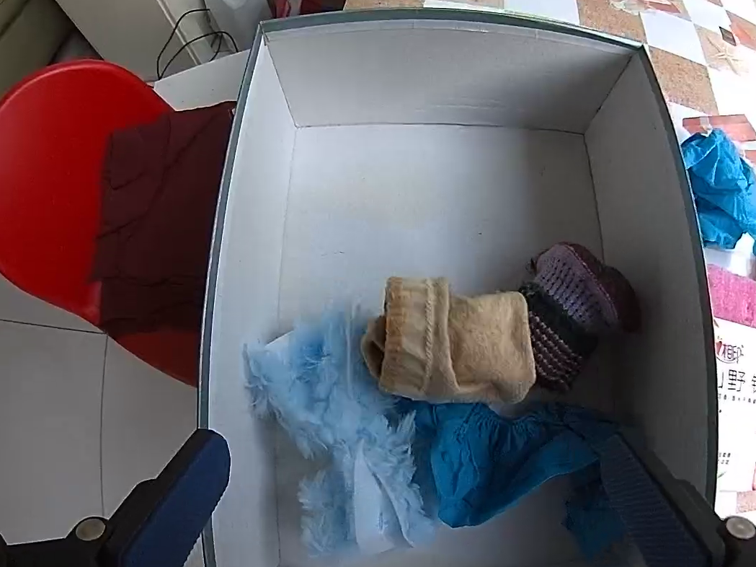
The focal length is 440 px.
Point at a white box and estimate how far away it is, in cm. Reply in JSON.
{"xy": [447, 104], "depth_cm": 25.4}
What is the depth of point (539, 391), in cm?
23.6
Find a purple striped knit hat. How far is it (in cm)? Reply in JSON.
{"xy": [573, 313], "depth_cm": 20.8}
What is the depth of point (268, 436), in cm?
21.7
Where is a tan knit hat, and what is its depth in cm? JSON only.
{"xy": [454, 345], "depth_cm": 18.2}
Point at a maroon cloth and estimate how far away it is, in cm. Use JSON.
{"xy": [151, 219], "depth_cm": 50.2}
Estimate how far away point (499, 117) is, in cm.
26.5
